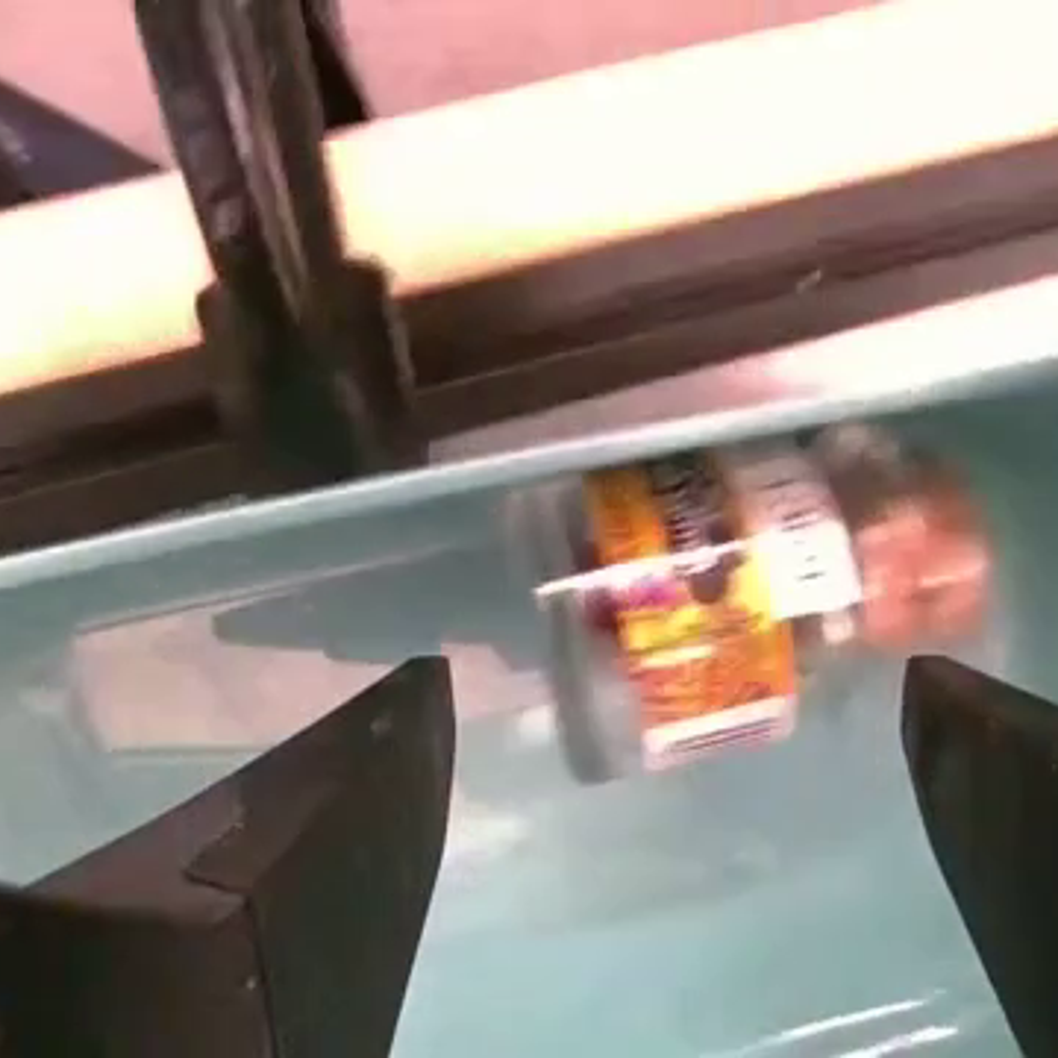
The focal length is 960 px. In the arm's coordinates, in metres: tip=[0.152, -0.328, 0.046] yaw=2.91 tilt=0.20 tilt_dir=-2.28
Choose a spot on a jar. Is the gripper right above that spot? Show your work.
Jar: pixel (756, 598)
Where the gripper would land: (677, 671)
Error right in the picture ≈ 0.009 m
Error up in the picture ≈ 0.009 m
Picture right, in the arm's axes = (cos(yaw), sin(yaw)) = (cos(2.91), sin(2.91)) = (-0.973, 0.230)
Picture up, in the arm's axes = (-sin(yaw), cos(yaw)) = (-0.230, -0.973)
Move = error right * picture right + error up * picture up = 0.009 * (-0.973, 0.230) + 0.009 * (-0.230, -0.973) = (-0.011, -0.007) m
Target = tip + move = (0.152, -0.328) + (-0.011, -0.007) = (0.141, -0.335) m
Distance to move = sqrt((-0.011)^2 + (-0.007)^2) = 0.013 m
Lined up (within 0.02 m)? 0.013 < 0.02, so yes
